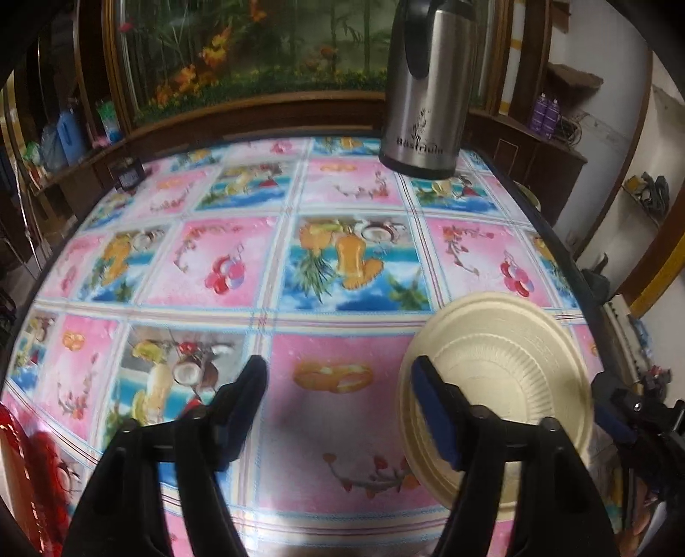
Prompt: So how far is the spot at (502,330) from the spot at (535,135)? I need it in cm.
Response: It's about 126.5 cm.

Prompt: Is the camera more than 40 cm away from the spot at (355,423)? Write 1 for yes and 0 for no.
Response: 0

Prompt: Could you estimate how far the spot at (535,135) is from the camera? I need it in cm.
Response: About 81.0 cm.

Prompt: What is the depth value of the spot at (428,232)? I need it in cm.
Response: Roughly 26.9 cm from the viewpoint.

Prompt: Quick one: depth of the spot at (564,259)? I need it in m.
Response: It's 0.248 m away.

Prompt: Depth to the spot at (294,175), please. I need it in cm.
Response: About 34.2 cm from the camera.

